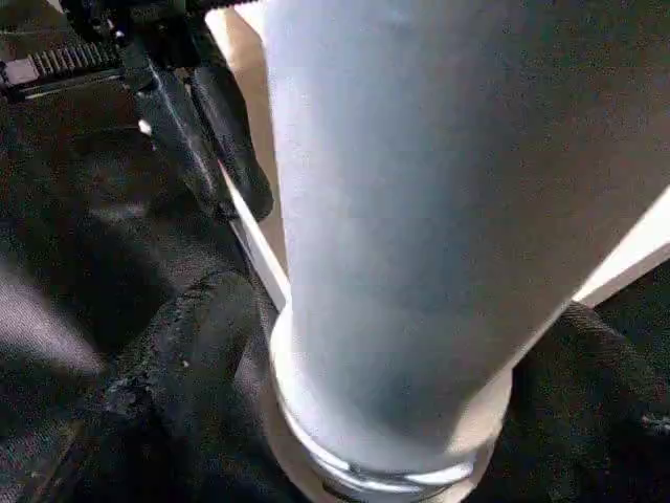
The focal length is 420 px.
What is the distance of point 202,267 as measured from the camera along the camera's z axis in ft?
0.65

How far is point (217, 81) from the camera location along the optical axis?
186 millimetres

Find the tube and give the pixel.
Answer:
(419, 210)

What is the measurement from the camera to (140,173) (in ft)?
0.78

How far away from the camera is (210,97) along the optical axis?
18.5cm

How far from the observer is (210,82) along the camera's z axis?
7.25 inches

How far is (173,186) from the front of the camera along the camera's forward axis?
0.23m

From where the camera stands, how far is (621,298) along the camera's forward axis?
0.19 meters

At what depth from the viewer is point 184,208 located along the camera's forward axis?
0.22m

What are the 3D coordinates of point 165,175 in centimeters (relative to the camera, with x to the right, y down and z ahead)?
(-9.8, -4.6, 23.7)
